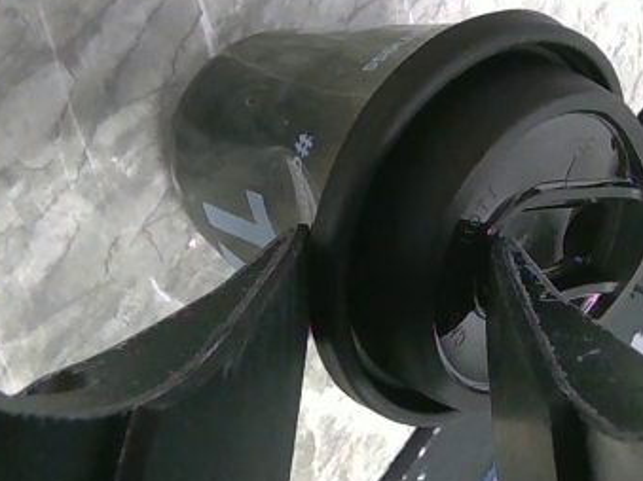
The spot at (355, 163) appears at a camera distance of 5.1 in.
The cup at pixel (251, 141) appears at a camera distance of 6.8 in.
The spot at (490, 285) appears at a camera distance of 4.8 in.
The spot at (573, 235) appears at a camera distance of 6.3 in.
The spot at (404, 277) appears at a camera distance of 5.1 in.
